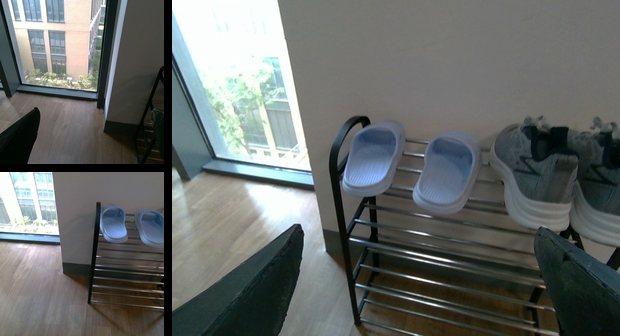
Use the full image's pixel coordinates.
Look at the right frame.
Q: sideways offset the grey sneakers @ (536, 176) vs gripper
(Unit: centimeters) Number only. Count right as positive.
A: 18.4
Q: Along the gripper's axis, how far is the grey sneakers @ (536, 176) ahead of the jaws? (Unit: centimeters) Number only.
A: 25.2
